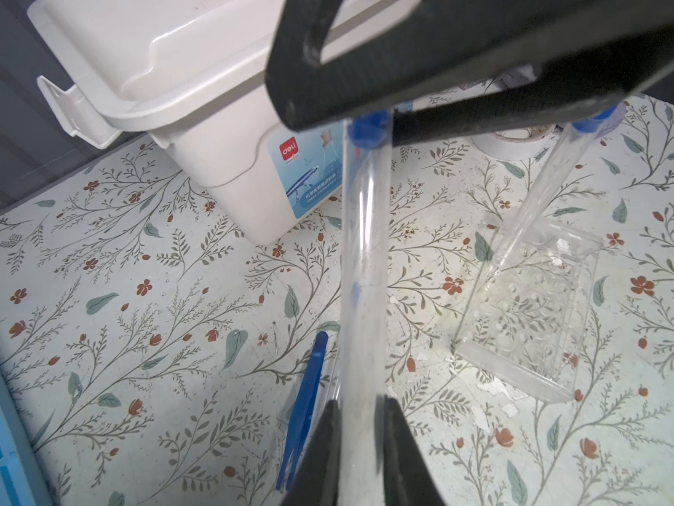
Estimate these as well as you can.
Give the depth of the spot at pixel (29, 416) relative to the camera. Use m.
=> The camera is 0.269 metres from the spot at pixel (29, 416).
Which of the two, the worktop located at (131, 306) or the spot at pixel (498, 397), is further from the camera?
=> The worktop located at (131, 306).
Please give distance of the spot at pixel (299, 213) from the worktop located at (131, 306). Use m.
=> I'd say 0.190 metres.
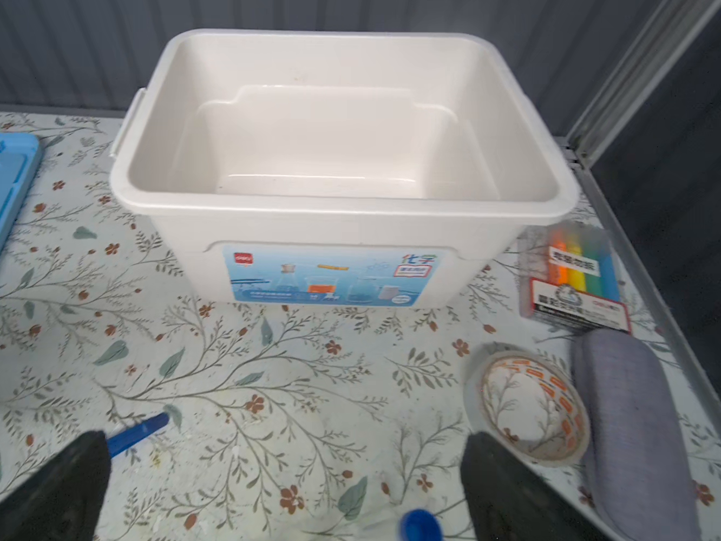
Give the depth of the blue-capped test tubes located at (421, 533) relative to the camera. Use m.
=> The camera is 0.306 metres from the blue-capped test tubes located at (421, 533).
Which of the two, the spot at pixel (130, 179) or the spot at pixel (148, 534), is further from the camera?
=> The spot at pixel (148, 534).
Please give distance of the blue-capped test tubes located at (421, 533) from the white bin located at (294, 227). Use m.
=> I'd say 0.239 metres.
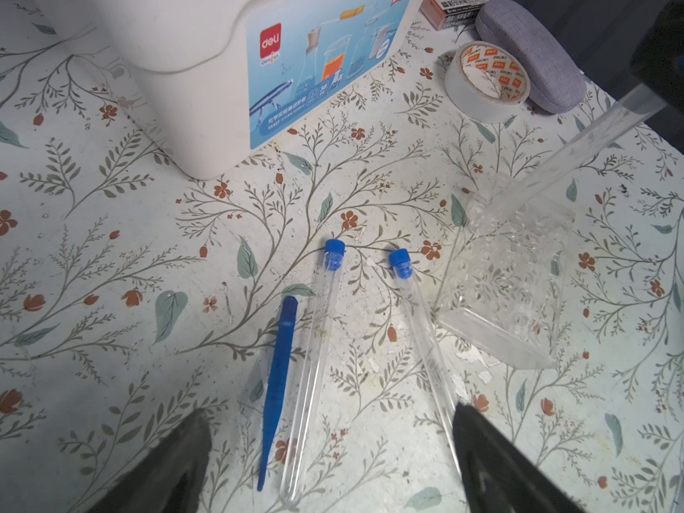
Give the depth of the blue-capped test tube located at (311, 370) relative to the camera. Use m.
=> The camera is 0.200 metres from the blue-capped test tube located at (311, 370).
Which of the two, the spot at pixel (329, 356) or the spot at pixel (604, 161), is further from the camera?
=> The spot at pixel (604, 161).
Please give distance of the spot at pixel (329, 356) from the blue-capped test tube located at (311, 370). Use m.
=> I'd say 0.015 metres.
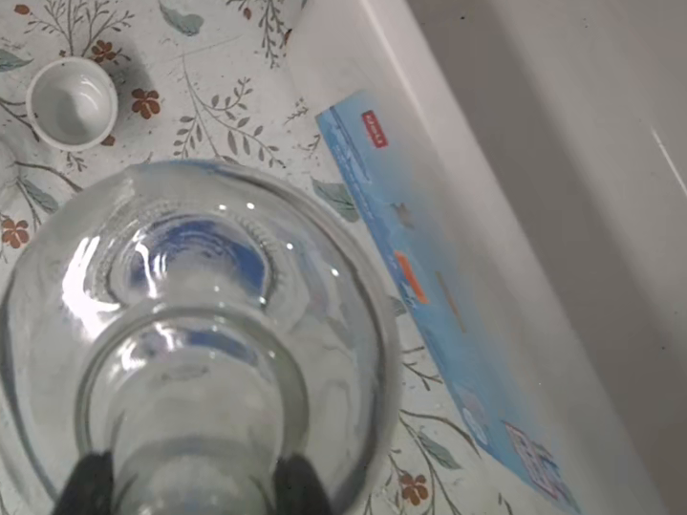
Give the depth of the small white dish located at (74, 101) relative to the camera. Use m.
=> The camera is 0.317 metres from the small white dish located at (74, 101).
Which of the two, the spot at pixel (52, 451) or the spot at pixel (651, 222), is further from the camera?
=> The spot at pixel (651, 222).
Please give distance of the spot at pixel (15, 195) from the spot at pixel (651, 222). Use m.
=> I'd say 0.367 metres.
